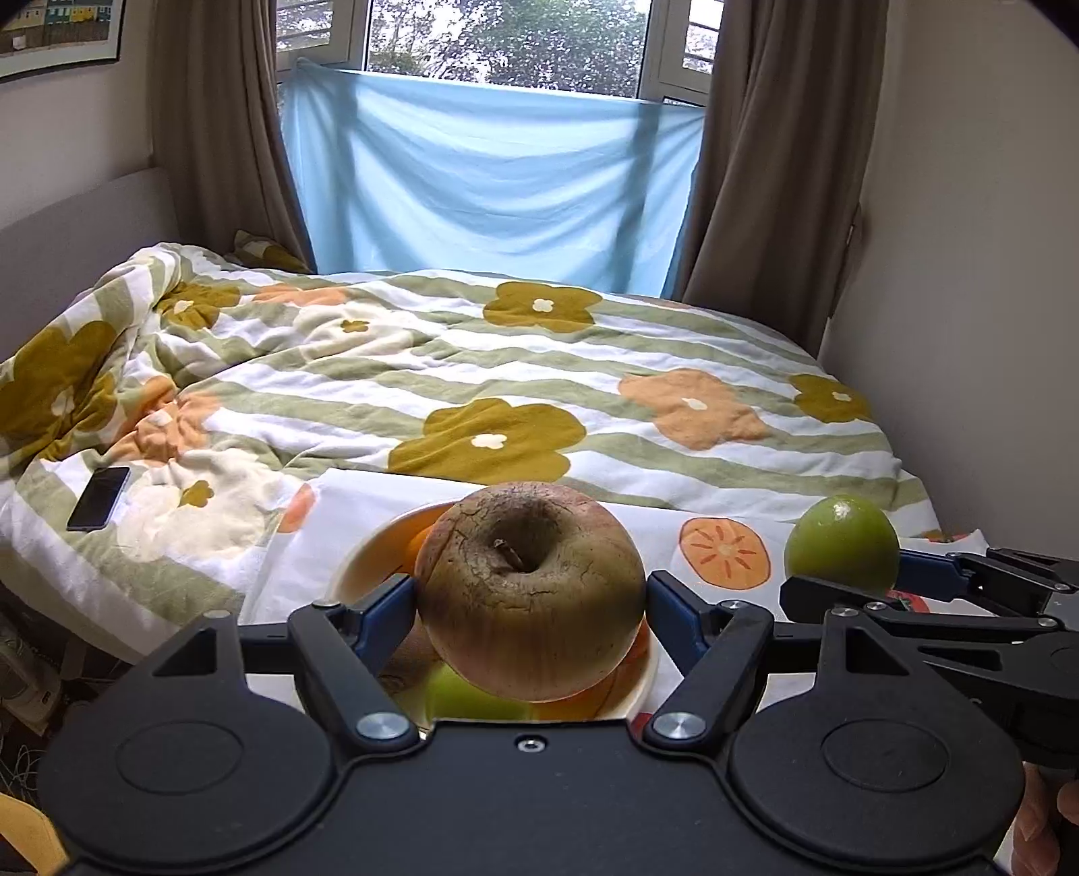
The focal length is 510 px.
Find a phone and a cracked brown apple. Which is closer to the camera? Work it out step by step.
Phone: pixel (114, 476), depth ≈ 60.3 cm
Cracked brown apple: pixel (530, 576), depth ≈ 13.1 cm
Compare the depths: 13.1 < 60.3
Closer: cracked brown apple
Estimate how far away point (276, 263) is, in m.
1.355
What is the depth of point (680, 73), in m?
1.127
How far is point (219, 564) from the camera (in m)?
0.514
